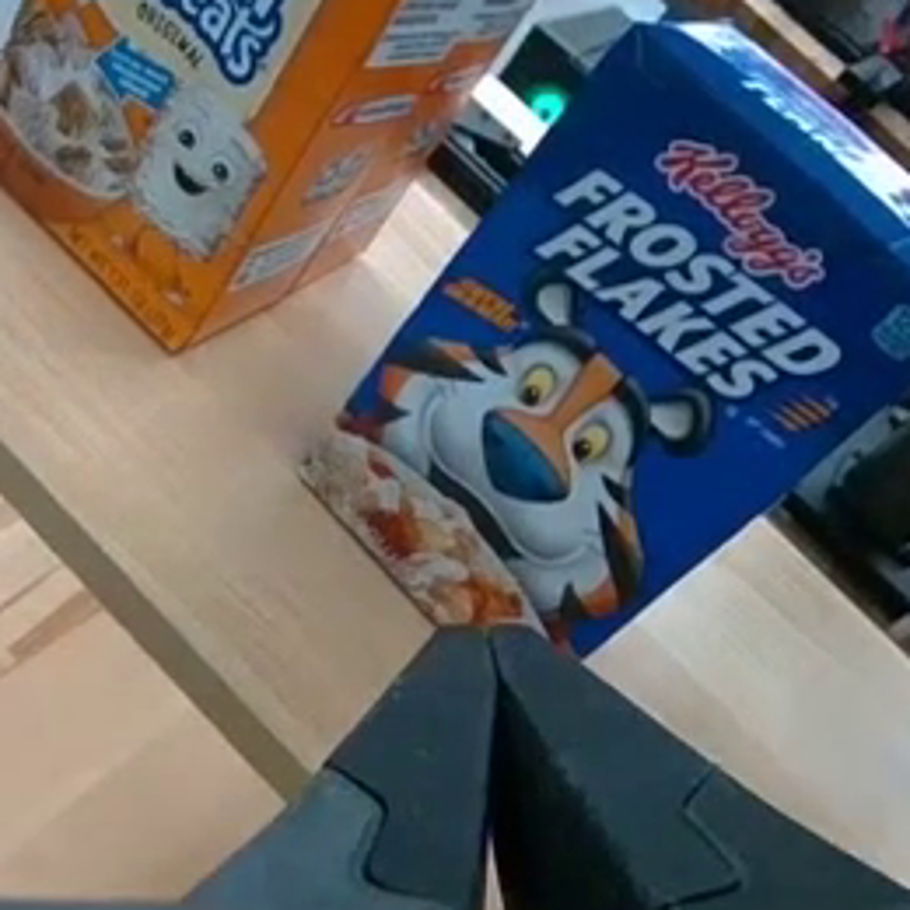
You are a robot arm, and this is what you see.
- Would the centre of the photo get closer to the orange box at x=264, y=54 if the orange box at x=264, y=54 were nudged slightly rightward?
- Yes.
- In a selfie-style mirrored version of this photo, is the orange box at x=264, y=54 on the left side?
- No.
